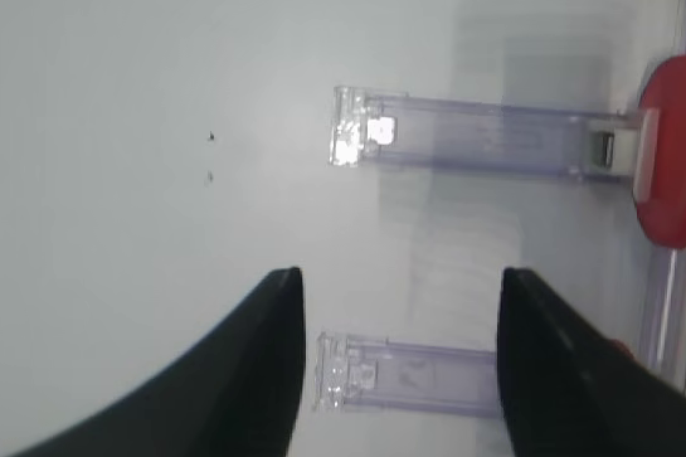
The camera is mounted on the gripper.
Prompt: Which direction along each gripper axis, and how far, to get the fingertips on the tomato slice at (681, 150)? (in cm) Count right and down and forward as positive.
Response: 11.4, 2.1, 12.8

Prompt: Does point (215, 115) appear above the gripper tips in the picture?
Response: yes

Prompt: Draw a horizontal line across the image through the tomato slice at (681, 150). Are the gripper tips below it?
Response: yes

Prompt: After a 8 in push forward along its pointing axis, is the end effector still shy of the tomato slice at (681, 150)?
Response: no

